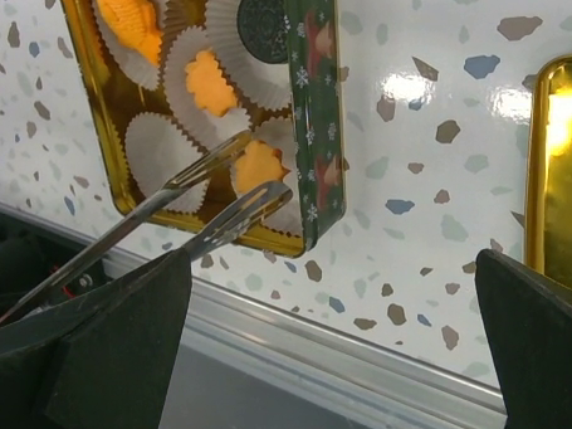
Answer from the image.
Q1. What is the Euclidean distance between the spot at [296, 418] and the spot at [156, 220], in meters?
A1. About 0.233 meters.

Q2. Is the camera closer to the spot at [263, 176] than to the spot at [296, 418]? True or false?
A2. true

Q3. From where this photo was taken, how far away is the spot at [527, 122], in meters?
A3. The depth is 0.251 meters.

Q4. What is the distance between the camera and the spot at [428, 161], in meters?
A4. Roughly 0.293 meters.

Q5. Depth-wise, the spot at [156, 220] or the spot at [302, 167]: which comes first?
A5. The closer one is the spot at [302, 167].

